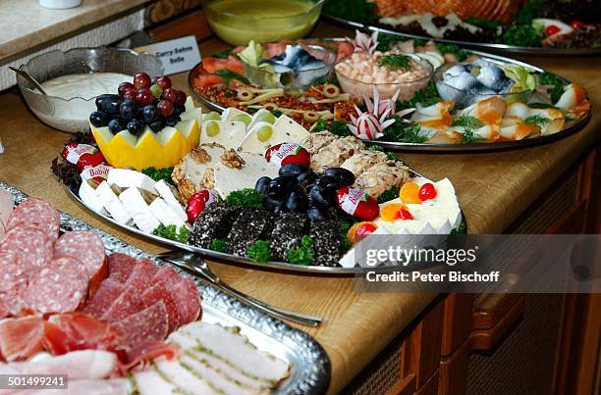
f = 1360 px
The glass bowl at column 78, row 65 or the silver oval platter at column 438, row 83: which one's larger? The silver oval platter.
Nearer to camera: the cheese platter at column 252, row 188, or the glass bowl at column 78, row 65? The cheese platter.
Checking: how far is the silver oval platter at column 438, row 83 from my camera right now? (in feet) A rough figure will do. 5 feet.
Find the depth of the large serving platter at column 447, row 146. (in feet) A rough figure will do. 5 feet.
